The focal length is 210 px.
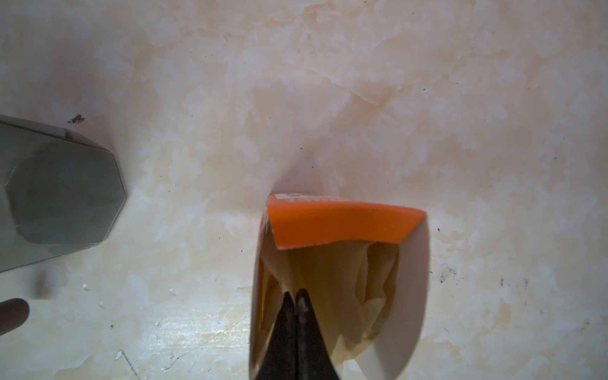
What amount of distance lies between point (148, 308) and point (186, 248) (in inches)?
2.10

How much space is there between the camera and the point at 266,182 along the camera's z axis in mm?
181

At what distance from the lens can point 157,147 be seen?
17.8cm

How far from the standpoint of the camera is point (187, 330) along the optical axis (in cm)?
17.2

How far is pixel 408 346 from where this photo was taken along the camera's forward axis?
0.268 feet

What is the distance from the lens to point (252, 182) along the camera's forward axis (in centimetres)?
18.0

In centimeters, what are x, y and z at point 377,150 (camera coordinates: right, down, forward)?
(7.3, -2.4, 18.7)

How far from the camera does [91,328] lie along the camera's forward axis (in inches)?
6.65

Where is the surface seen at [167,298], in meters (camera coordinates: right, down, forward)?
(-0.103, 0.090, 0.173)

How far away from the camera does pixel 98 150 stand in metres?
0.16

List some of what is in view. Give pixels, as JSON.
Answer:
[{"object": "tan paper coffee filters", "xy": [345, 286]}, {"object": "orange wedge-shaped filter pack", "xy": [342, 227]}]

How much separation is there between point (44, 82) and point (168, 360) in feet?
0.78

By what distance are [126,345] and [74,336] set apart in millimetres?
41

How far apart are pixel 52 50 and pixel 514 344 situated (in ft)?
1.50

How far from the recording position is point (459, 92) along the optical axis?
0.19 m
